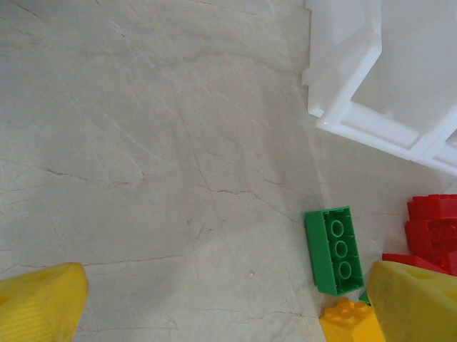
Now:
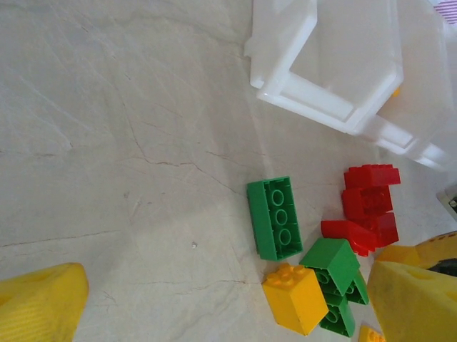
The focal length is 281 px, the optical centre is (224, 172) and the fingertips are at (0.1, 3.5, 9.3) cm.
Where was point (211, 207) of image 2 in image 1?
[268, 235]
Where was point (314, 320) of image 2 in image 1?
out of view
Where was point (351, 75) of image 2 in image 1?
[416, 101]
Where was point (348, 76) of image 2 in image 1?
[411, 102]
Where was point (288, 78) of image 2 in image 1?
[349, 107]
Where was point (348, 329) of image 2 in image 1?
out of view
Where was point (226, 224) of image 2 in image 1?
[283, 253]
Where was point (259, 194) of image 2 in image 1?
[317, 224]
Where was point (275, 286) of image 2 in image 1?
[334, 322]
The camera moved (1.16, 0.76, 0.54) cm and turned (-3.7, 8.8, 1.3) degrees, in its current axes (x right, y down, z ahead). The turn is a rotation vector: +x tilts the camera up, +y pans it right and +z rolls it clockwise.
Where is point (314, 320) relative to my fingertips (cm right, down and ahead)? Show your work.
Same point in image 1: out of view, so can't triangulate
Estimated depth ~ 21.6 cm
Right of the camera ~ 7.0 cm
Down from the camera ~ 11.6 cm
Offset = (right, down, depth) - fingertips = (7.0, 11.6, 21.6) - (0.1, 3.5, 9.3) = (6.9, 8.1, 12.3) cm
Between the fingers? no
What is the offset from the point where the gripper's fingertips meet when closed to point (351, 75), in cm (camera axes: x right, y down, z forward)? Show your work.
Same point in image 1: (416, 101)
Lens distortion: small, but there's too little parallax to triangulate reliably
Estimated depth ~ 28.4 cm
Right of the camera ~ 13.0 cm
Down from the camera ~ -9.8 cm
Offset = (right, down, depth) - fingertips = (13.0, -9.8, 28.4) - (0.1, 3.5, 9.3) = (12.9, -13.3, 19.1) cm
Between the fingers? no
